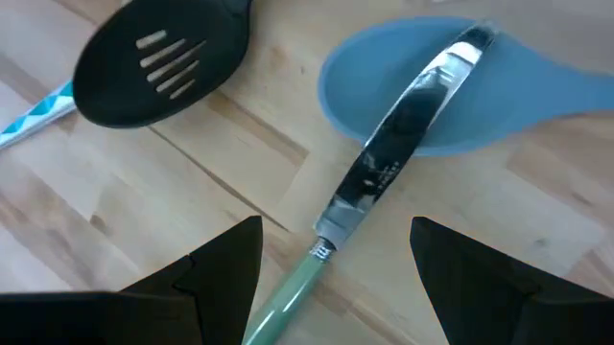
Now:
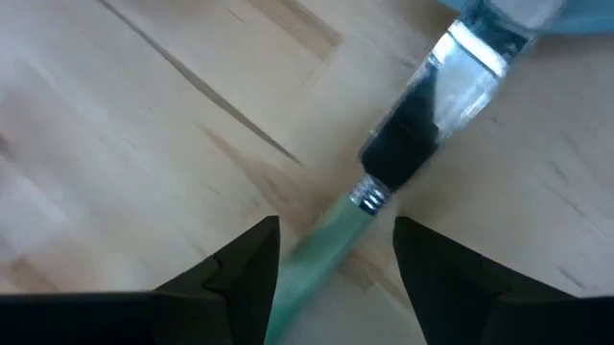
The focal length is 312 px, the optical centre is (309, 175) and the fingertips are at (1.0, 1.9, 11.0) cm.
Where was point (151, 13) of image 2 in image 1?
[192, 142]
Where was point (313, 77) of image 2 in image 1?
[292, 176]
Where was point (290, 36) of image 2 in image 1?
[277, 152]
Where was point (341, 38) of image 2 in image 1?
[308, 153]
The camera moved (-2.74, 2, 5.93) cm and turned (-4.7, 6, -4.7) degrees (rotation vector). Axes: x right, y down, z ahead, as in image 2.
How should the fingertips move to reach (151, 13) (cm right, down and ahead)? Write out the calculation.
Same point in image 1: (192, 142)
Lens distortion: small
With the camera's turn undone = (192, 142) rotated by (4.7, -6, 4.7) degrees = (156, 102)
Shift in y = 102 - 13 = 89 px
Pixels from centre = 102 - 175 = -73 px
Depth = (focal length · move down - pixels from centre · move ahead) / shift = (312 · 2 - (-73) · 5.93) / 89 = (624 - (-432.89)) / 89 = 1056.89 / 89 = 11.9 cm
Right of the camera = (x - centre x) · depth / focal length = (151 - 309) · 11.9 / 312 = -6.0 cm
Down from the camera = (y - centre y) · depth / focal length = (13 - 175) · 11.9 / 312 = -6.2 cm
From the fingertips = (right, down, depth) - fingertips = (-6.0, -6.2, 11.9) - (1.0, 1.9, 11.0) = (-7.0, -8.1, 0.9) cm
Between the fingers? no
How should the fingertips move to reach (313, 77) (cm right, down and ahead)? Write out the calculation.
Same point in image 1: (292, 176)
Lens distortion: small
With the camera's turn undone = (292, 176) rotated by (4.7, -6, 4.7) degrees = (260, 147)
Shift in y = 147 - 77 = 70 px
Pixels from centre = 147 - 175 = -28 px
Depth = (focal length · move down - pixels from centre · move ahead) / shift = (312 · 2 - (-28) · 5.93) / 70 = (624 - (-166.04)) / 70 = 790.04 / 70 = 11.3 cm
Right of the camera = (x - centre x) · depth / focal length = (313 - 309) · 11.3 / 312 = 0.1 cm
Down from the camera = (y - centre y) · depth / focal length = (77 - 175) · 11.3 / 312 = -3.5 cm
From the fingertips = (right, down, depth) - fingertips = (0.1, -3.5, 11.3) - (1.0, 1.9, 11.0) = (-0.9, -5.4, 0.3) cm
Between the fingers? no
